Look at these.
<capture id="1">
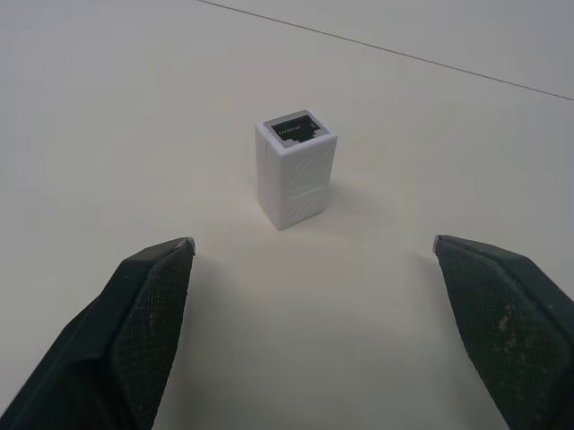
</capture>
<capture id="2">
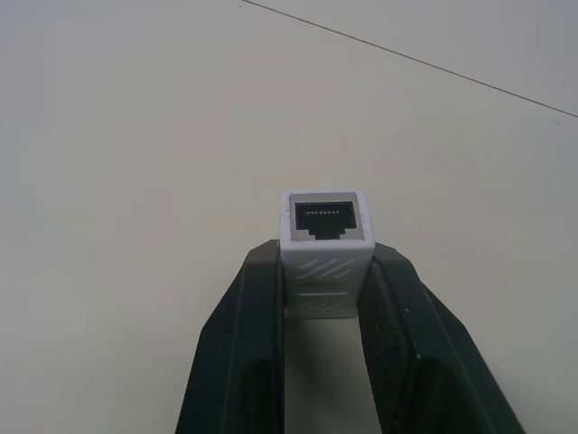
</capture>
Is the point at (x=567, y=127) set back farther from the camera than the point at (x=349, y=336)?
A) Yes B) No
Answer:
A
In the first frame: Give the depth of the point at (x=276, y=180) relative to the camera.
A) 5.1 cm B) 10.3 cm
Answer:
B
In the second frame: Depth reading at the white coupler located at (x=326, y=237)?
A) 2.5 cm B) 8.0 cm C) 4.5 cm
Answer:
B
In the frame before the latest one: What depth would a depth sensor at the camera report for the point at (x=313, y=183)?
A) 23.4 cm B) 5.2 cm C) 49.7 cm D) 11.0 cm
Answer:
D
